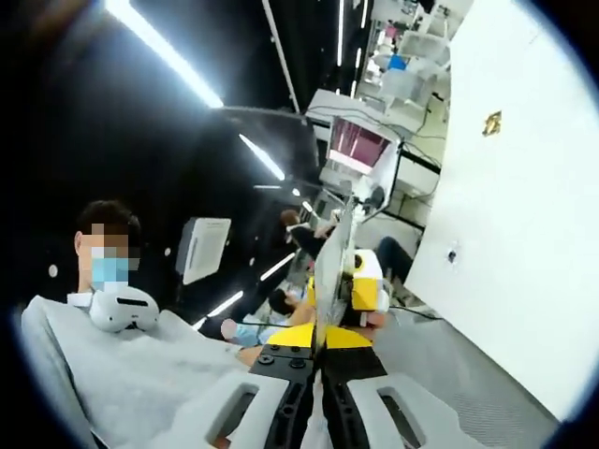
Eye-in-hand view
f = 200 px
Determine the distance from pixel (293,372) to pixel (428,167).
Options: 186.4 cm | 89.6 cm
89.6 cm

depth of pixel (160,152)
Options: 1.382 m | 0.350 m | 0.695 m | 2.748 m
1.382 m

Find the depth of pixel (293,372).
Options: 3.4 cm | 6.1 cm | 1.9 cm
6.1 cm

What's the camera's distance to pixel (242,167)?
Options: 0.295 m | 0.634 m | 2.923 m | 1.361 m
2.923 m

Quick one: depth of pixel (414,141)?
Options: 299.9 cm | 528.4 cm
299.9 cm

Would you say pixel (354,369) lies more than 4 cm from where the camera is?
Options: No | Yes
Yes

